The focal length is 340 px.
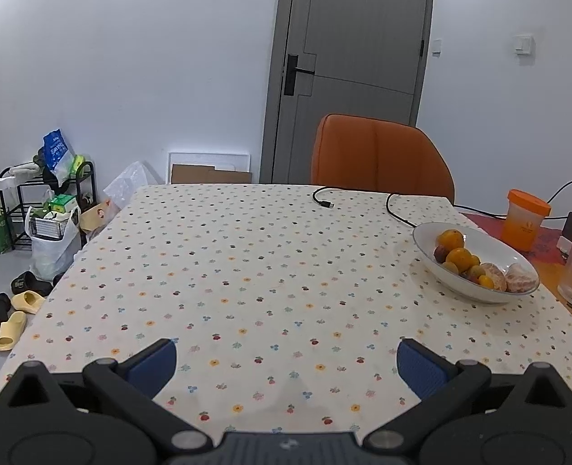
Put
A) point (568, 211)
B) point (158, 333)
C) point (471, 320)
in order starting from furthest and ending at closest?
point (568, 211), point (471, 320), point (158, 333)

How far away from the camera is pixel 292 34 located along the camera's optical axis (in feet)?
5.125

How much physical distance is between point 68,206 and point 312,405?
1.673 m

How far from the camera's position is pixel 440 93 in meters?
1.562

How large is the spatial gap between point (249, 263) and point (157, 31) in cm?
166.0

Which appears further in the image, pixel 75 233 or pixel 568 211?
pixel 75 233

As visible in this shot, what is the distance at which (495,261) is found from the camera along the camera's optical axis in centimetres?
45.8

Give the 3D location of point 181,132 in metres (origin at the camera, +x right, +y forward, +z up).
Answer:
(-0.567, 1.724, 0.554)

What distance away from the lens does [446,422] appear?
0.062 meters

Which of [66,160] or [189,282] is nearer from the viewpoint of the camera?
[189,282]

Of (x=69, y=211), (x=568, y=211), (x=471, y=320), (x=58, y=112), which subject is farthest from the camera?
(x=58, y=112)

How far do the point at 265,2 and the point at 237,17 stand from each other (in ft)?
0.560

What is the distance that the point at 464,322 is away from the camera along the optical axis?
1.101 ft

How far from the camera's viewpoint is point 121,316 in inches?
11.35

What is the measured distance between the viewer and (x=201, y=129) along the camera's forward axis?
1736 millimetres

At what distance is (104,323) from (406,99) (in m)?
1.942

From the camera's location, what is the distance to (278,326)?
306 mm

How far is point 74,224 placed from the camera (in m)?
1.435

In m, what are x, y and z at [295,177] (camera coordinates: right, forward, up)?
(0.053, 1.907, 0.311)

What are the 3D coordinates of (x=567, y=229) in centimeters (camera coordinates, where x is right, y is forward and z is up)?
(67.6, 60.0, 2.7)

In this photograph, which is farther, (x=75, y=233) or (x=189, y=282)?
(x=75, y=233)

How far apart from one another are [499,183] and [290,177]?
1.125 meters

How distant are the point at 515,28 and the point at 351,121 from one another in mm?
926
